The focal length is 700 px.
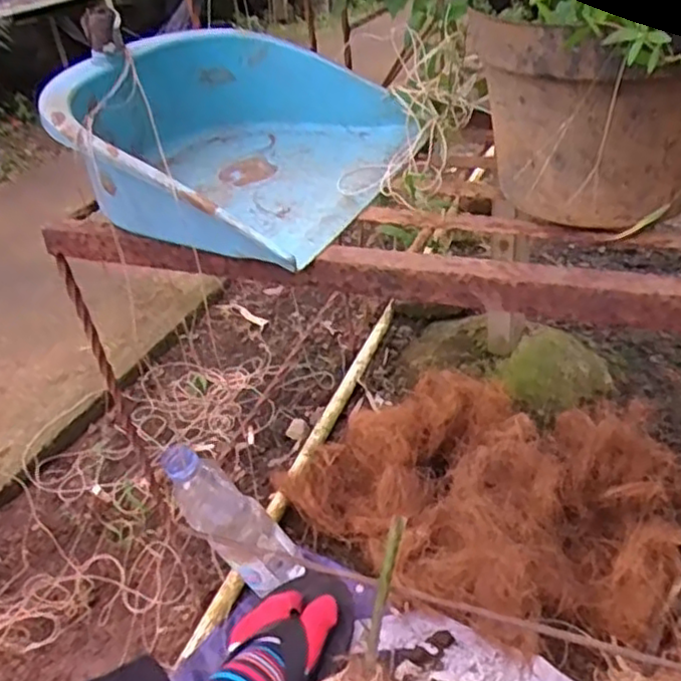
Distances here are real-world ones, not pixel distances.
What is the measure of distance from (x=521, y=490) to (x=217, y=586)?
14.51 inches

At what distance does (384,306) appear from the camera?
3.984ft

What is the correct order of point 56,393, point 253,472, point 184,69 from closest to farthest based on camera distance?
1. point 184,69
2. point 253,472
3. point 56,393

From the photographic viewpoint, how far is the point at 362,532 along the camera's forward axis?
0.81 m

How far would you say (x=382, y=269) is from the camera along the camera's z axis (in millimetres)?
429

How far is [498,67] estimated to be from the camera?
40.5 centimetres

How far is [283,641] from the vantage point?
67.1cm

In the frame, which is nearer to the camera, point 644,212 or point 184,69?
point 644,212

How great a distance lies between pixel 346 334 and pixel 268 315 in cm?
19.1

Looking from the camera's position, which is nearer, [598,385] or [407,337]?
[598,385]

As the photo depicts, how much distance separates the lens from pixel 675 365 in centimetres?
105.2

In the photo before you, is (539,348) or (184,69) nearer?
(184,69)

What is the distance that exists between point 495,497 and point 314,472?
0.733 ft

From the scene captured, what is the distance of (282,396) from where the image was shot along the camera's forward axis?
1.08 m

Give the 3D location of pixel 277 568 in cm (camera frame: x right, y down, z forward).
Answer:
(-6.8, 24.8, 76.0)

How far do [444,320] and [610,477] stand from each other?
1.495ft

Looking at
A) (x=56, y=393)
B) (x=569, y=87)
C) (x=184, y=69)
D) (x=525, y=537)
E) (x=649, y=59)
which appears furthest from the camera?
(x=56, y=393)

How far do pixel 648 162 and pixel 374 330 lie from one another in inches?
30.89

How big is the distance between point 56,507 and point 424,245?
0.73 m

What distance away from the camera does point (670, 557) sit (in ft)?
2.39

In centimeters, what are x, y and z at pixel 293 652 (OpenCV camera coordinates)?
(-4.5, 29.8, 66.6)

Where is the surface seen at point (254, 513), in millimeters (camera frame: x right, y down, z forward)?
(-90, 181, 729)

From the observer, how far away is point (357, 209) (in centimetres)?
49.8
